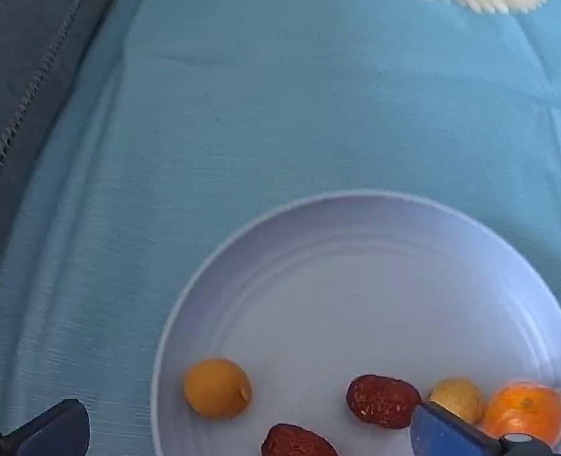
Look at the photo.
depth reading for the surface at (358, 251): 240 millimeters
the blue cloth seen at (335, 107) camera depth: 307 millimeters
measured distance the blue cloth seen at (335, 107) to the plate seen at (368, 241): 105 millimeters
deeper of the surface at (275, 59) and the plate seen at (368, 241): the surface at (275, 59)
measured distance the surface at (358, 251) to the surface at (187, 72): 167 millimeters
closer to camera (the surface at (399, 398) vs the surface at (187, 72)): the surface at (399, 398)
